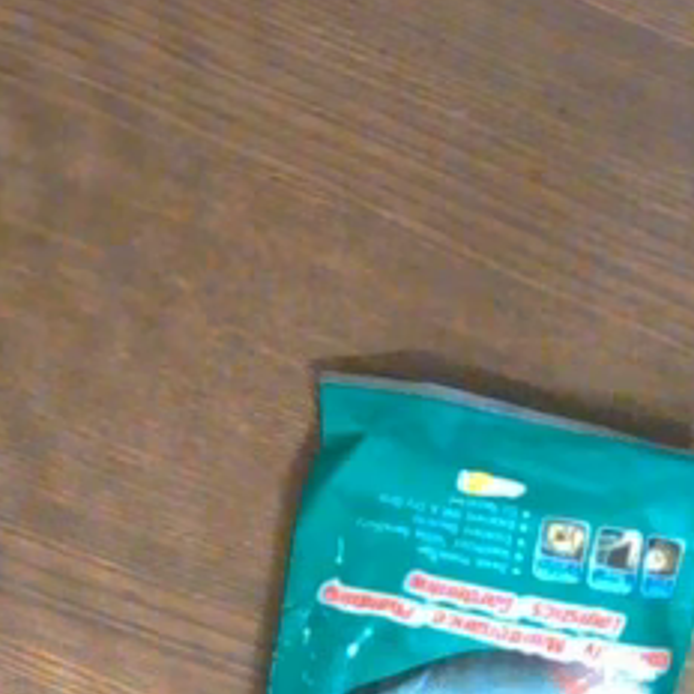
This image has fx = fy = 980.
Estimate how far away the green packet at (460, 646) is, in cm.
31.6
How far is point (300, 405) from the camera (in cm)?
33.6
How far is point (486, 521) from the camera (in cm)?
31.2
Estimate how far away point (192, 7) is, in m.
0.347
